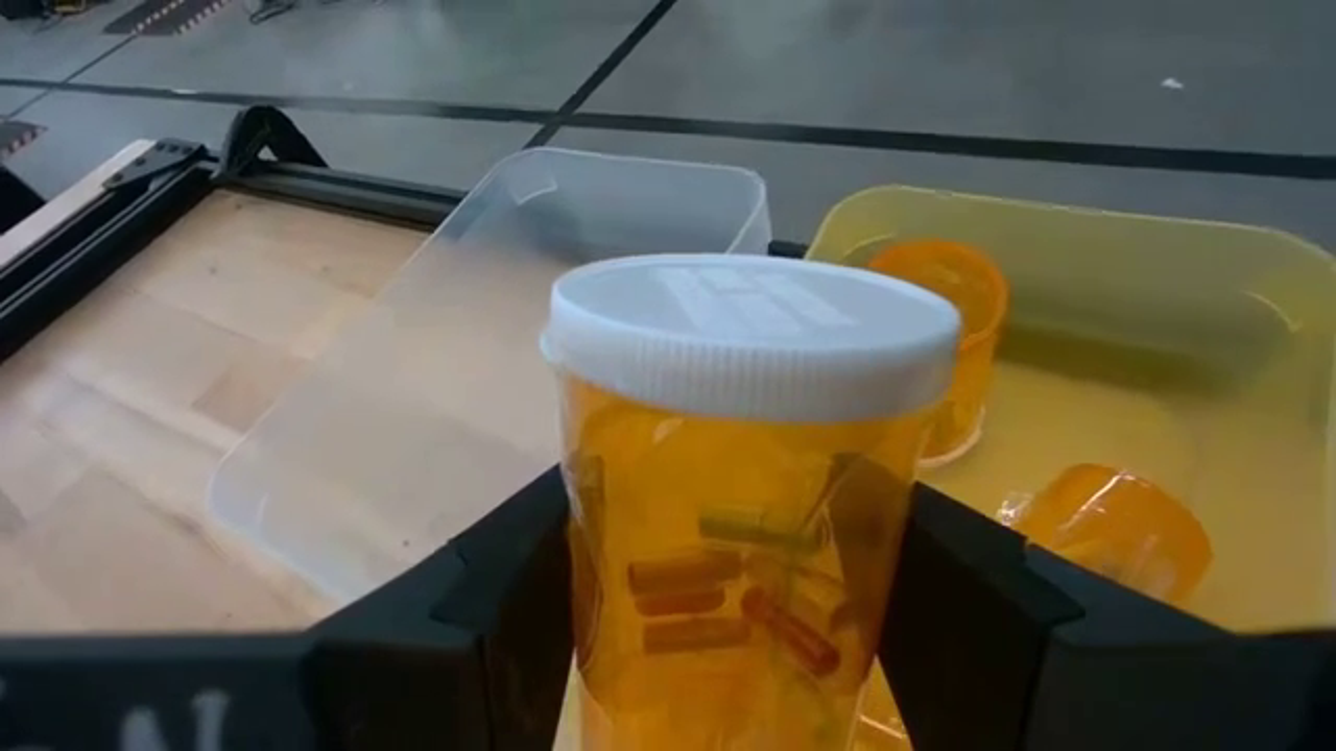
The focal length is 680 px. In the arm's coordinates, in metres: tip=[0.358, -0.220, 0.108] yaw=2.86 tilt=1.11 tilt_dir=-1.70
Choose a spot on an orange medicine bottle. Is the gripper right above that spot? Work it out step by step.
Orange medicine bottle: pixel (735, 497)
Spot straight below the gripper: (737, 492)
Error right in the image ≈ 0.006 m
Error up in the image ≈ -0.022 m
Image right, in the arm's axes = (cos(yaw), sin(yaw)) = (cos(2.86), sin(2.86)) = (-0.961, 0.278)
Image up, in the arm's axes = (-sin(yaw), cos(yaw)) = (-0.278, -0.961)
Move = error right * image right + error up * image up = 0.006 * (-0.961, 0.278) + (-0.022) * (-0.278, -0.961) = (0.000, 0.023) m
New position = tip + move = (0.358, -0.220) + (0.000, 0.023) = (0.358, -0.197) m
Distance to move = sqrt(0.000^2 + 0.023^2) = 0.023 m
Lined up (within 0.02 m)? 0.023 >= 0.02, so no
